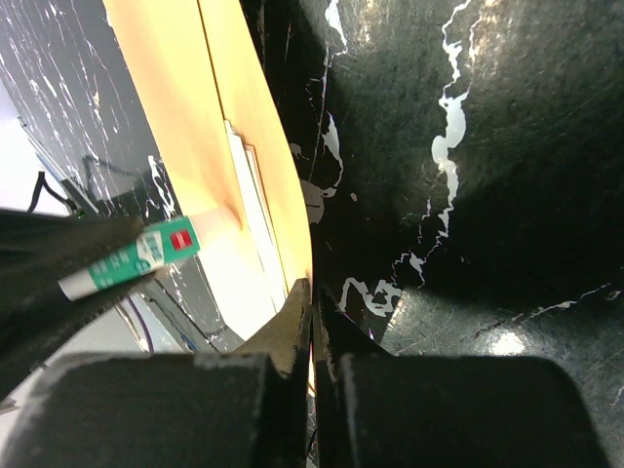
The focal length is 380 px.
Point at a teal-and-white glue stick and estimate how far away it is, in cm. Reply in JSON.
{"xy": [166, 243], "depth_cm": 17.3}
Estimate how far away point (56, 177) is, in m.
0.659
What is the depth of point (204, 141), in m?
0.178
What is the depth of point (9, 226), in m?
0.165
